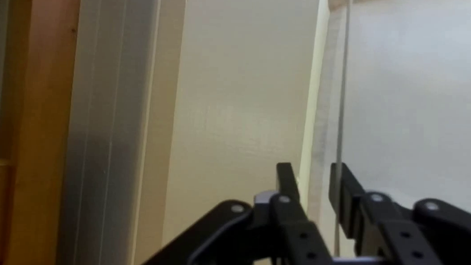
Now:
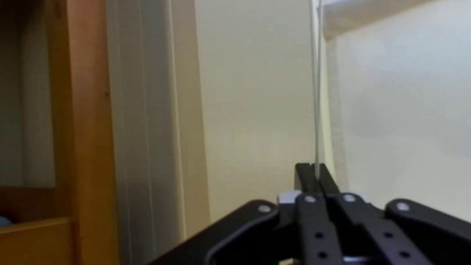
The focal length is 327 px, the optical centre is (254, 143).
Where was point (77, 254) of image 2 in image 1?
[10, 202]
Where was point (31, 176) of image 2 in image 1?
out of view
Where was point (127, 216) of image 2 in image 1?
[81, 169]
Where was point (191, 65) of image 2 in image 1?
[176, 19]
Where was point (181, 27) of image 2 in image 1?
out of view
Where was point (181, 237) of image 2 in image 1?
[134, 203]
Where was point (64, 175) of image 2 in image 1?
[9, 113]
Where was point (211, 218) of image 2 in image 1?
[167, 189]
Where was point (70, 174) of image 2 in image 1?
[15, 113]
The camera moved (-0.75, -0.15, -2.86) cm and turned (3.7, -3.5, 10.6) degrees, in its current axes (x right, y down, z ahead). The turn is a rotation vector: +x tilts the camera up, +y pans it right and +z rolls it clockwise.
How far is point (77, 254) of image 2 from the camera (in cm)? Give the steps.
Match in image 1: (10, 202)
Lens distortion: small
With the camera's turn undone = (10, 202) rotated by (-3.7, 3.5, -10.6) degrees = (52, 262)
Disparity in x = 52 - 77 = -25 px
Pixels from centre = 52 - 254 = -202 px
Depth = (focal length * move right - pixels from centre * move ahead) / disparity = (327 * (-0.75) - (-202) * (-2.86)) / (-25) = (-245.25 - 577.72) / (-25) = -822.97 / (-25) = 32.9 cm
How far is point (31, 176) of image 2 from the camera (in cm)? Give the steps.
Match in image 1: out of view, so can't triangulate
Estimated depth ≈ 112.4 cm
